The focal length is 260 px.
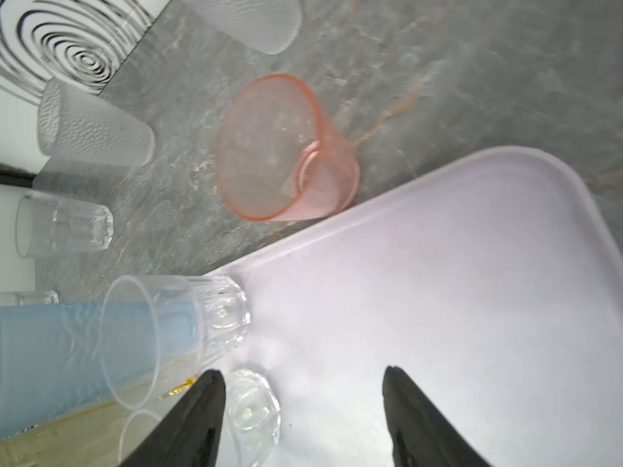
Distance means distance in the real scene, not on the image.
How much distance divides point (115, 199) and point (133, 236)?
8.2 centimetres

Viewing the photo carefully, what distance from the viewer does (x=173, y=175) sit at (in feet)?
1.032

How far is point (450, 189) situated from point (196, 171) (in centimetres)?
25.6

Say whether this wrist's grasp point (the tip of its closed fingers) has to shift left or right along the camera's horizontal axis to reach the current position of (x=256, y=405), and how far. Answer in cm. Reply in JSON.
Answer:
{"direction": "left", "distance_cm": 4.1}

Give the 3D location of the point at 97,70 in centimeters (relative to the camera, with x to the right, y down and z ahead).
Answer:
(-37.8, -27.0, 44.5)

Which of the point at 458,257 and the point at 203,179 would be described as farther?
the point at 203,179

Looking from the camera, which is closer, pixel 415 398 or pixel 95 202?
pixel 415 398

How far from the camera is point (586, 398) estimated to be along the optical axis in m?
0.129

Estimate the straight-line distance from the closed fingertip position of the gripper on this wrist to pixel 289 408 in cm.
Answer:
14.7

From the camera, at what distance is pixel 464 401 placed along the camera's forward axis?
0.154 m

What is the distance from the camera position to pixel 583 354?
130mm

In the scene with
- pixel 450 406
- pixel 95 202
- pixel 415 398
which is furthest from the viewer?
pixel 95 202

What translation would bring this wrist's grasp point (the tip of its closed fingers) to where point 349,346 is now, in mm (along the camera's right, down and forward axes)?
(32, 26, 95)

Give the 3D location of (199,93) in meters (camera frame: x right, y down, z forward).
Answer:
(-0.129, -0.150, 0.295)

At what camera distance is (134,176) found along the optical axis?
364mm

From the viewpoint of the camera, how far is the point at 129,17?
38.2cm

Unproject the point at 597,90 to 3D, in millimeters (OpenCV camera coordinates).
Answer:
(140, -66, 133)

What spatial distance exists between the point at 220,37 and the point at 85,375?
31.8 centimetres

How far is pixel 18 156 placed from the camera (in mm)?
602

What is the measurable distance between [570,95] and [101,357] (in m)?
0.334

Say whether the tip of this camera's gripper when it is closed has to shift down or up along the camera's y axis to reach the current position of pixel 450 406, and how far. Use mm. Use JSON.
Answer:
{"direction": "down", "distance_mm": 45}

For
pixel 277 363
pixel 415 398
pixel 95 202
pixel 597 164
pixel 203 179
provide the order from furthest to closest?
pixel 95 202 > pixel 203 179 > pixel 277 363 > pixel 597 164 > pixel 415 398

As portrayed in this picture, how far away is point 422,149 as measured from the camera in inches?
6.80

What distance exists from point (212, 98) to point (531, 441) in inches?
14.01

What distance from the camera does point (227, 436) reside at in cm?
17.0

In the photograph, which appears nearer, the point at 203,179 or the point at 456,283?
the point at 456,283

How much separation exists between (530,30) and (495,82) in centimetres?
2.8
